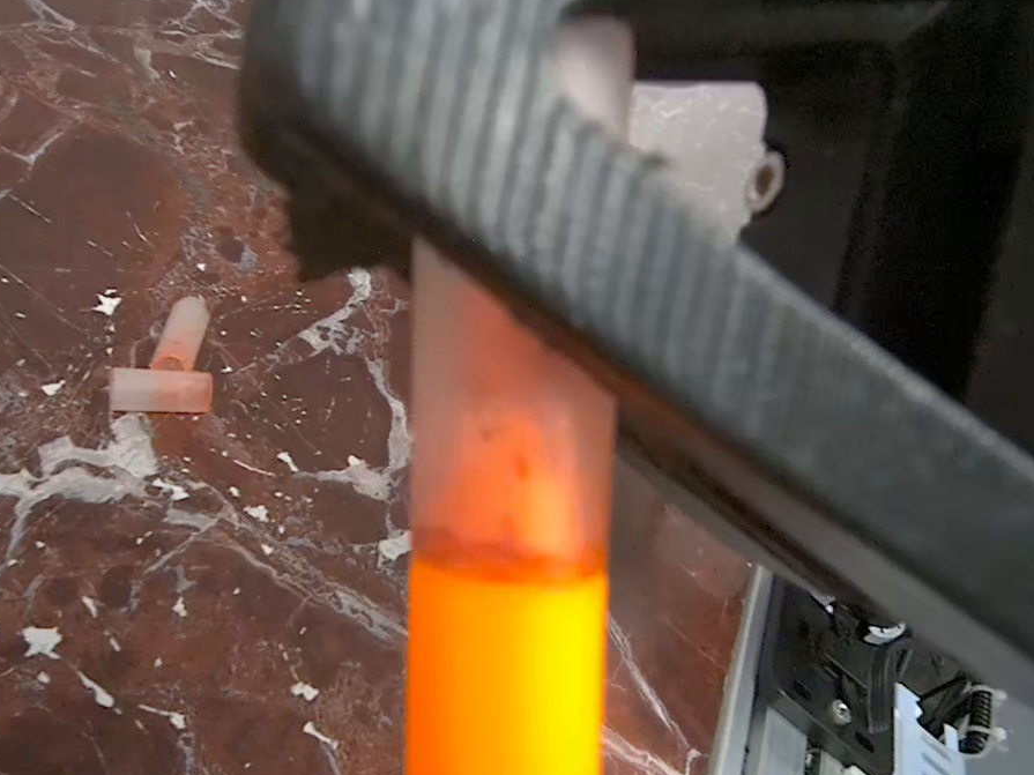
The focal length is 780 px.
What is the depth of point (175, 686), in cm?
24.6
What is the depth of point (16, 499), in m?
0.261
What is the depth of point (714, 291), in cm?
4.6
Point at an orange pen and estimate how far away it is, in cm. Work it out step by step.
Position in the image: (496, 631)
Edge pixels: (408, 659), (605, 663)
Size in pixels = √((605 − 408)² + (663 − 659)²) = 197 px
True size ≈ 1.5 cm
Distance from the camera = focal length × true size ÷ size in pixels = 780 × 1.5 ÷ 197 = 5.9 cm
